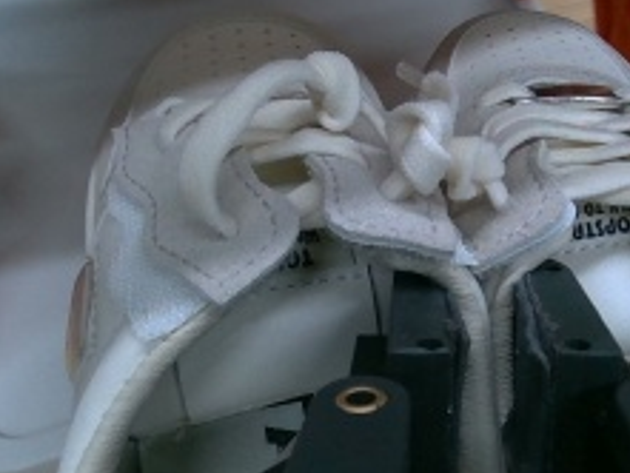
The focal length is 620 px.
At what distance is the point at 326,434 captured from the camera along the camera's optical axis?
66mm

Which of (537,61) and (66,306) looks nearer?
(537,61)

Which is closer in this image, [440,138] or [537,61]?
[440,138]

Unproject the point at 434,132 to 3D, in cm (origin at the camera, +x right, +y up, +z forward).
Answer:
(1.9, 1.6, 9.7)

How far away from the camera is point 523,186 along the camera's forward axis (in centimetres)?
9.8

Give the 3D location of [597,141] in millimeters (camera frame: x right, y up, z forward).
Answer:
(51, 17, 106)

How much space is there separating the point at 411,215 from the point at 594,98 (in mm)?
54

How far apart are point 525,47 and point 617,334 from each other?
73 millimetres

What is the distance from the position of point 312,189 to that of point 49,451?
124 millimetres

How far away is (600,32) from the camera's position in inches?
8.61

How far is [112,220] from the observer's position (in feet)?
0.363

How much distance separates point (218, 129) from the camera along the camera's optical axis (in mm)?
102

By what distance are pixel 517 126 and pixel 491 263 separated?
2.9 cm

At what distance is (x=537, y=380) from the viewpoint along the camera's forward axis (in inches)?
3.02

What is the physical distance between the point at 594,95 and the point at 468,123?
0.029 m

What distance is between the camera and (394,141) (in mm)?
100

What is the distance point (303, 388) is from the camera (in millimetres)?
100

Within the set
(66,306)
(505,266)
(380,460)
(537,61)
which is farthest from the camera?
(66,306)

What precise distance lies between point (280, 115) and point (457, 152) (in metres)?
0.031

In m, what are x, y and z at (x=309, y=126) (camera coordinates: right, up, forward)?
(0.000, 0.019, 0.110)

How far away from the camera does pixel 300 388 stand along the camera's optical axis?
0.100 m

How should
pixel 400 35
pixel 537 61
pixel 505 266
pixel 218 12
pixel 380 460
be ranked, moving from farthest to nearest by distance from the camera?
pixel 218 12, pixel 400 35, pixel 537 61, pixel 505 266, pixel 380 460

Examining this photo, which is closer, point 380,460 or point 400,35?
point 380,460
